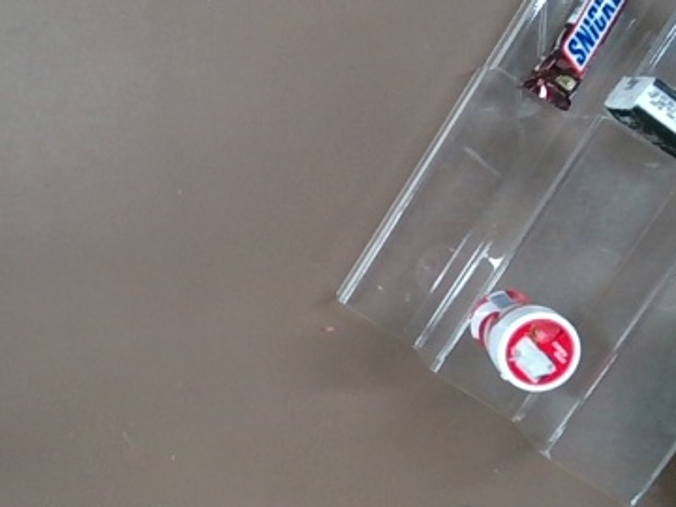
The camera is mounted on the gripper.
1. In three-dimensional space, how far apart are point (254, 30) and point (0, 423), in millimeters?
404 mm
2. I'd like to know the distance between point (121, 312) and point (323, 389). [millimeters]
187 mm
3. In this photo, does point (121, 312) lie less than 1000 mm from the point the shot was taken from? Answer yes or no.
yes
4. Tell me the distance from the viewpoint to point (415, 145). [millimeters]
619 mm
5. Find the distance between point (323, 331) and point (517, 419). [millimeters]
175 mm
6. How much distance separates the camera from point (254, 30), in millimeters?
599 mm
7. What distance separates point (517, 419) from the camera, in millimeters?
627 mm
